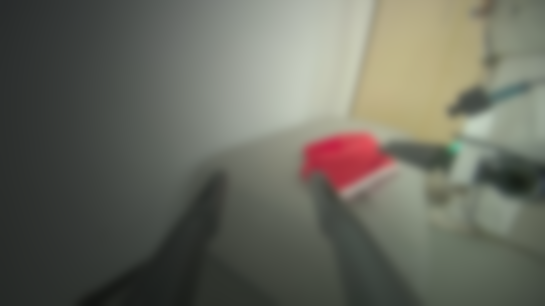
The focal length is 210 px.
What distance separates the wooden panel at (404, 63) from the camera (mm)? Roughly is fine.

1531 millimetres

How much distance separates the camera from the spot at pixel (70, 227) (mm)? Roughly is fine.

382 millimetres

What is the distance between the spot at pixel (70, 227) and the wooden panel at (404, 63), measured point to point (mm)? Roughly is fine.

2009 millimetres

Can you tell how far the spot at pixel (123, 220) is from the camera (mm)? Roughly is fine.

467 millimetres

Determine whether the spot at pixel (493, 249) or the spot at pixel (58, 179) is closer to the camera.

the spot at pixel (58, 179)

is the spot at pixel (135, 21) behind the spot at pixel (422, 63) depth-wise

no

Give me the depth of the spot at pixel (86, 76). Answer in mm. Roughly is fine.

321 millimetres

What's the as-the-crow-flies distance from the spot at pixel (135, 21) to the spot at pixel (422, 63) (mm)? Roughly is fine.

1853 millimetres

